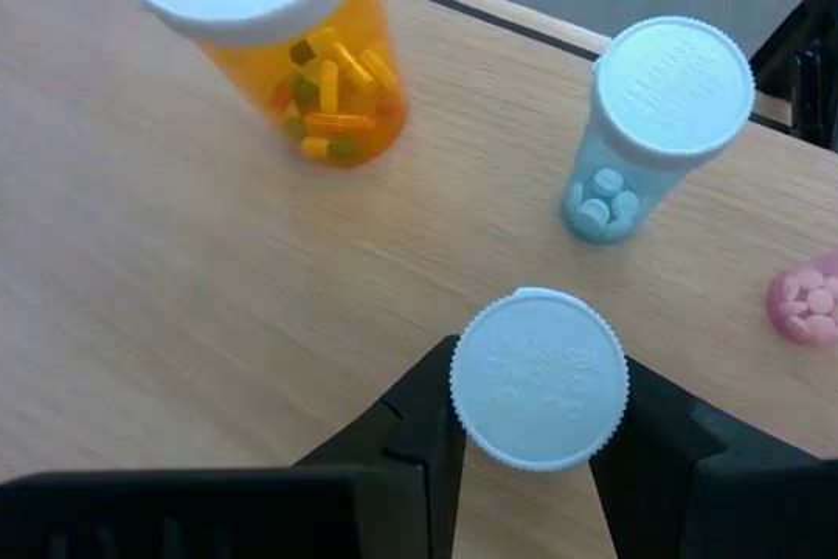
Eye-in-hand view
Which lies at a shorter distance from the camera: the orange bottle located at 309,70 or the blue vial? The blue vial is in front.
For a 1 cm opening, is the blue vial narrow enough? (Y/N) N
open gripper how much for the white-capped bottle located at 539,381? I'd estimate 2.6 cm.
